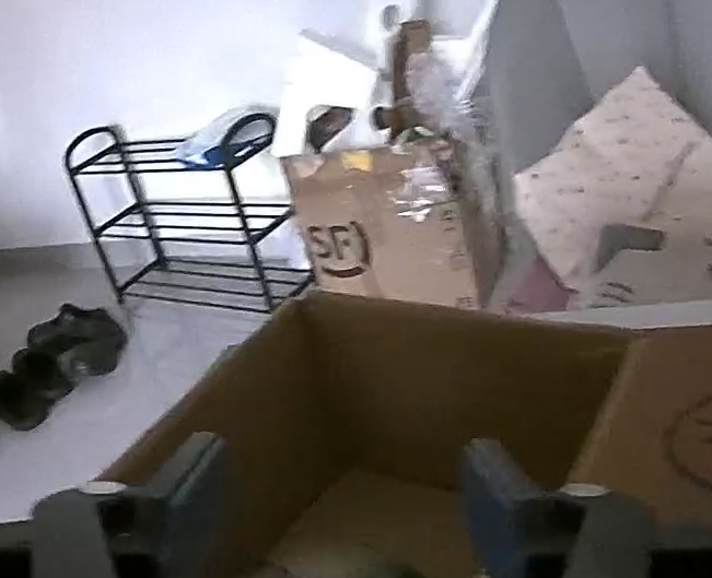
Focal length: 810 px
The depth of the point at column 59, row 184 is 2494 millimeters.
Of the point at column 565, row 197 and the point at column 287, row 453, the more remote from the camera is the point at column 565, row 197.
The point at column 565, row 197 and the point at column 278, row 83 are 1264 millimeters apart.
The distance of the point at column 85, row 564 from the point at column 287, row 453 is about 283 millimeters.
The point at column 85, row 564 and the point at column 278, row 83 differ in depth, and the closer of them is the point at column 85, row 564.
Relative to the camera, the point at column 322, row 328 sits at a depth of 358 millimeters.
